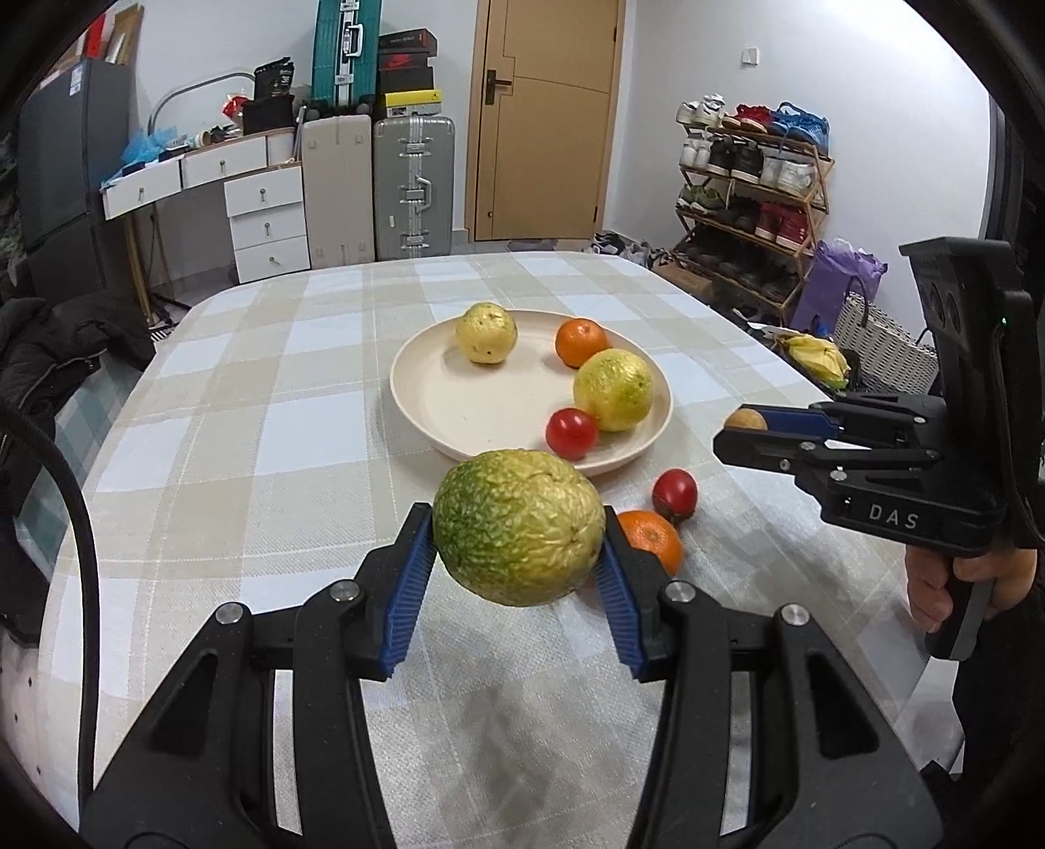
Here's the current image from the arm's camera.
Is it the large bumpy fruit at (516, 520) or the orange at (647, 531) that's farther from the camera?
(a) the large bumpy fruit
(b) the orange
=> (b)
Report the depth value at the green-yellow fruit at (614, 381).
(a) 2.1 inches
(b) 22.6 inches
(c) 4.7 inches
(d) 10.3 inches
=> (d)
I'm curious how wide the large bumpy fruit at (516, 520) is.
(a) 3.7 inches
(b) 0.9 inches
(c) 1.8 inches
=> (c)
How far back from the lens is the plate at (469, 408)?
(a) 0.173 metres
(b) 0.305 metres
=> (b)
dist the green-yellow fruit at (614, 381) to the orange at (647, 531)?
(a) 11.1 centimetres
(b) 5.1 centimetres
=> (a)
